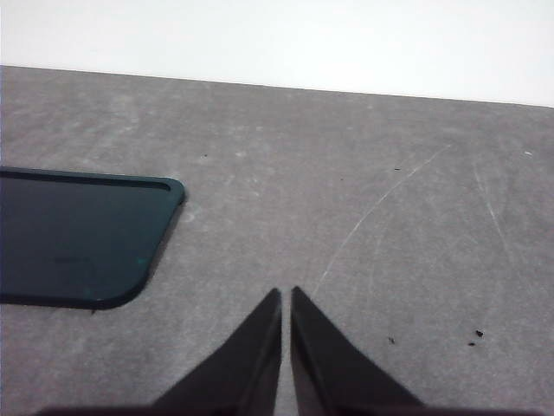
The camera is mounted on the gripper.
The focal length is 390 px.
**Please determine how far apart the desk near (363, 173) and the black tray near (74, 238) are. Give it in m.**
Roughly 0.290 metres in a straight line.

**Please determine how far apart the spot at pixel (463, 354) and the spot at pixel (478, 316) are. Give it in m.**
Roughly 0.038 metres in a straight line.

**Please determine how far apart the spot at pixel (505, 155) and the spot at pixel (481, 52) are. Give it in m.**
Roughly 0.223 metres in a straight line.

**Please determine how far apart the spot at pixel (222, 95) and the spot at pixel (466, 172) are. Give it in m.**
Roughly 0.372 metres in a straight line.

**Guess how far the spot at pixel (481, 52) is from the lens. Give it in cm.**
Somewhere near 62.5 centimetres.

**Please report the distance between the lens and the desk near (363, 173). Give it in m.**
0.433 metres from the camera.

